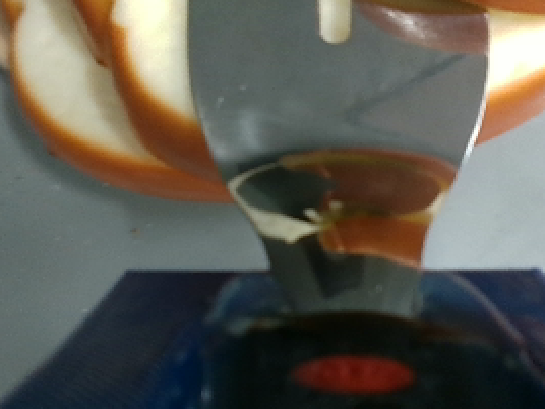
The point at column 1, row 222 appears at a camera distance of 14 cm.
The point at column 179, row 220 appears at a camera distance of 14 cm.
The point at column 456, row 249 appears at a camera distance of 15 cm.
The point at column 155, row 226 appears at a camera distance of 14 cm.
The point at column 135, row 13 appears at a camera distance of 9 cm.
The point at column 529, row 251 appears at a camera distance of 15 cm.
